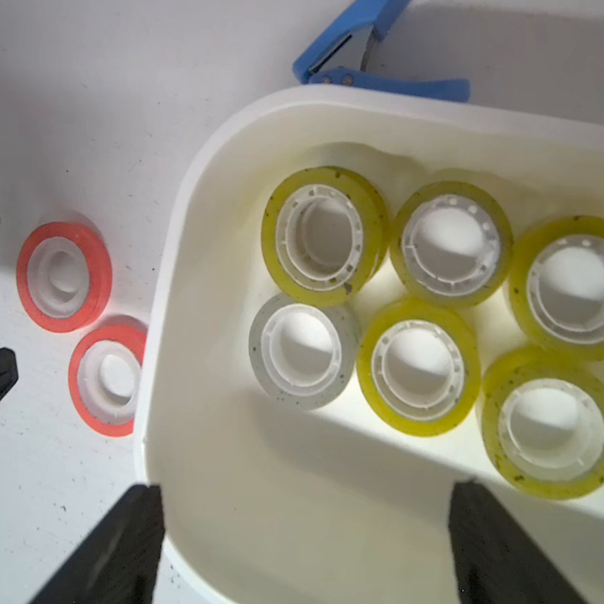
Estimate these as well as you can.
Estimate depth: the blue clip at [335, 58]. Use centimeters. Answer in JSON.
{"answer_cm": 19.3}
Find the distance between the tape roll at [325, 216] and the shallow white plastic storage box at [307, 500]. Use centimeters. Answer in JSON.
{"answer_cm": 11.9}
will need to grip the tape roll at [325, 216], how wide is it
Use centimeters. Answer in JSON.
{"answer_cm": 5.0}
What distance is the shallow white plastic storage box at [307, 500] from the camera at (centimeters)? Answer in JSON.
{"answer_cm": 21.1}
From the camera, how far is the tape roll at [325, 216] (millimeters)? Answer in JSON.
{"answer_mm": 197}
